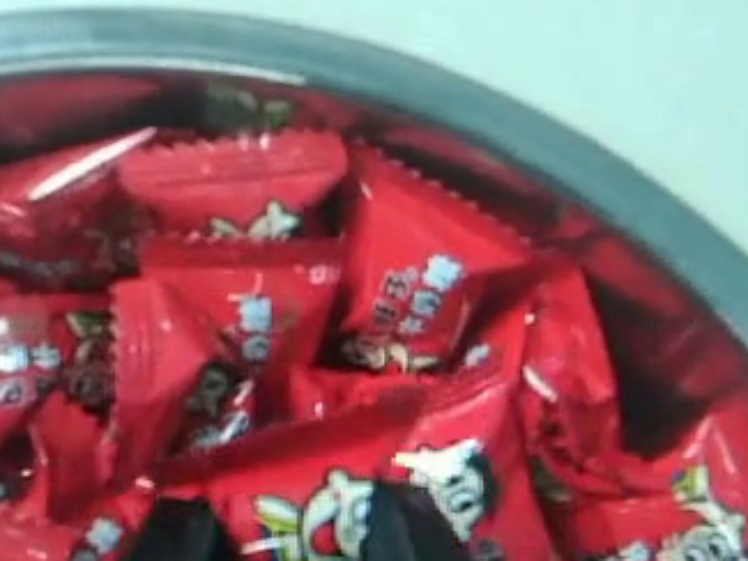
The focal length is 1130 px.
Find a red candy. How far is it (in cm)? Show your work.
Location: (254, 185)
Endpoints: (136, 199), (340, 179)
Span in pixels = √((340 − 136)² + (199 − 179)²) = 205 px
True span ≈ 2.8 cm
Distance from the camera = focal length × true span ÷ span in pixels = 1130 × 2.8 ÷ 205 = 15.4 cm
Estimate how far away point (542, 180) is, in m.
0.151
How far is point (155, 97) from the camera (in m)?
0.158
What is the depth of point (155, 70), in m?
0.152
